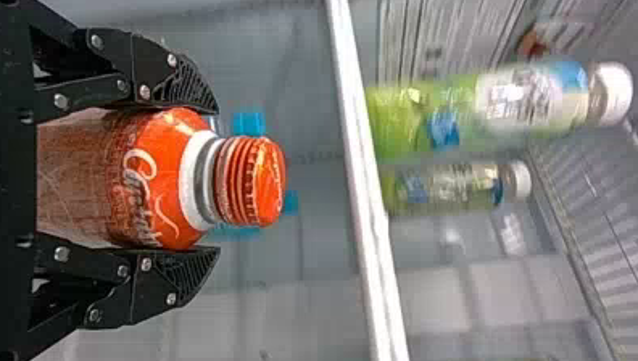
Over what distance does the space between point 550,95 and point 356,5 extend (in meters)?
0.189

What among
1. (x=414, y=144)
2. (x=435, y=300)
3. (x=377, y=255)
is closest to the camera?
(x=377, y=255)

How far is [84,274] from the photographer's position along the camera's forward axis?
10.8 cm

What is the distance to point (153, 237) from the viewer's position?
143 mm

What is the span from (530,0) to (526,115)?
0.190 m

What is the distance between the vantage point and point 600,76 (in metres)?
0.222

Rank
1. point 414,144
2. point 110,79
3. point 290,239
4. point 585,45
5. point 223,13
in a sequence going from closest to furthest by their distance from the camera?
point 110,79 < point 414,144 < point 223,13 < point 585,45 < point 290,239

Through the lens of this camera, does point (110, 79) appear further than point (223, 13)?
No

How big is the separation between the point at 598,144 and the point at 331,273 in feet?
1.234

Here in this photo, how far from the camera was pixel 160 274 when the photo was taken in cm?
13.7

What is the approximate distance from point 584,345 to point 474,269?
151mm

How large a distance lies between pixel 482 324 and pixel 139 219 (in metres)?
0.445

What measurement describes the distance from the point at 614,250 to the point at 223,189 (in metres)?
0.467

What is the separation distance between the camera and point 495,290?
1.490 feet

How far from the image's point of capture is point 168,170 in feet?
0.461

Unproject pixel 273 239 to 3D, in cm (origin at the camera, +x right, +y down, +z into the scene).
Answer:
(-7.1, 9.2, 55.1)

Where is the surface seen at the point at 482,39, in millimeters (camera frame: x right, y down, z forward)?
(175, -151, 365)

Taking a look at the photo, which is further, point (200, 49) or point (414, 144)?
point (200, 49)

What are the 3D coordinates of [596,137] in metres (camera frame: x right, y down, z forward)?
(0.324, -0.050, 0.394)

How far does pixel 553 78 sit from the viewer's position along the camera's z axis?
217mm

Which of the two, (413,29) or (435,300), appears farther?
(435,300)

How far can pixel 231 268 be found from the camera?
0.538 metres

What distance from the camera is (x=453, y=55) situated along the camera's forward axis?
1.257ft
